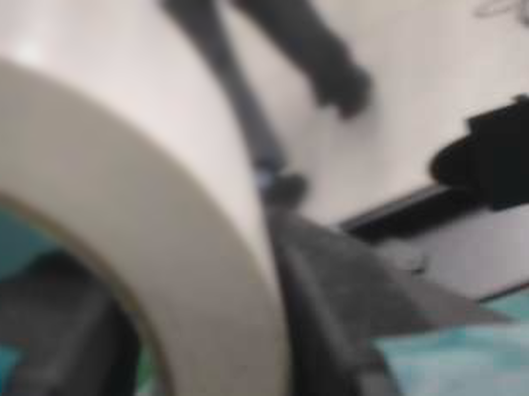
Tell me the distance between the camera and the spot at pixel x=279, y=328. In camera coordinates, the spot at pixel x=279, y=328 has a depth of 117 millimeters.
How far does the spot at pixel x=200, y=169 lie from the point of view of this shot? Along the camera's viewing axis, the spot at pixel x=200, y=169 is 108 millimeters out.
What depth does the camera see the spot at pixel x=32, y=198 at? The camera sees the spot at pixel x=32, y=198 at a depth of 103 millimeters.
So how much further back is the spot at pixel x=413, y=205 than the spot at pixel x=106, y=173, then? The difference in camera distance, the spot at pixel x=413, y=205 minus the spot at pixel x=106, y=173, is 866 millimeters.
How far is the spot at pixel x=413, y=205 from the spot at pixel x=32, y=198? Measured point to point, the spot at pixel x=413, y=205 and the spot at pixel x=32, y=198 are 879 millimeters apart.
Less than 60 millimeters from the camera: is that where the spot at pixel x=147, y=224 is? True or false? false
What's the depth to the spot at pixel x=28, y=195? Along the camera's viewing axis, the spot at pixel x=28, y=195 is 103 millimeters out.
